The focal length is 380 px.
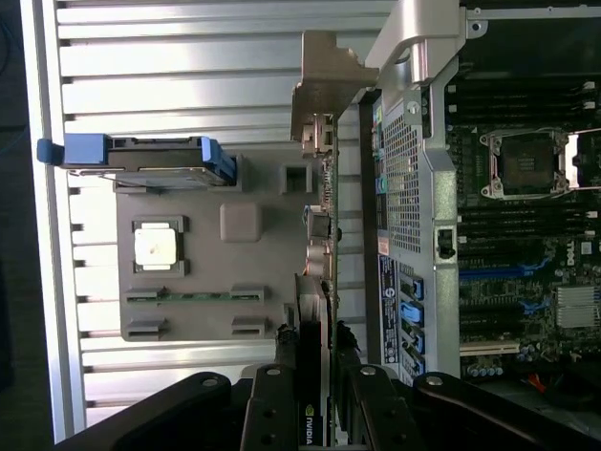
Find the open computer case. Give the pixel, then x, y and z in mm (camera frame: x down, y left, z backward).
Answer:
(414,186), at (-30, -88, -290)

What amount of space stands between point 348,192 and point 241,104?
15.3 cm

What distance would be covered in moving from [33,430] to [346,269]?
164.3 centimetres

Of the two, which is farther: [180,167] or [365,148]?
[365,148]

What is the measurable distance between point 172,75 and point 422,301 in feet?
1.14

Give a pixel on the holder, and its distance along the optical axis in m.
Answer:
(242, 225), 0.272 m

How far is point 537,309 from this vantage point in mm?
412

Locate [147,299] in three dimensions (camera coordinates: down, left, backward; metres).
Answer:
(0.077, 0.158, -0.386)

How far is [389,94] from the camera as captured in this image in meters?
0.34

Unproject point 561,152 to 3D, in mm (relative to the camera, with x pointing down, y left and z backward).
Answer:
(-79, -281, -403)

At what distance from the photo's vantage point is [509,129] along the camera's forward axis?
1.324 feet

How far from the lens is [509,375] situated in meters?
0.41

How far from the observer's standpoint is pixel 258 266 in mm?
416

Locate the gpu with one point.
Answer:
(320, 234)

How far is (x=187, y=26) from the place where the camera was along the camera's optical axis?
0.41 m

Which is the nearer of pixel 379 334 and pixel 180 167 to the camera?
pixel 180 167

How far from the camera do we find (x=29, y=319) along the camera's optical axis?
1405mm

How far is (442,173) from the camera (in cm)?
25.3

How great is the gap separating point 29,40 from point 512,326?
616mm

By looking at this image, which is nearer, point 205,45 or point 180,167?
point 180,167
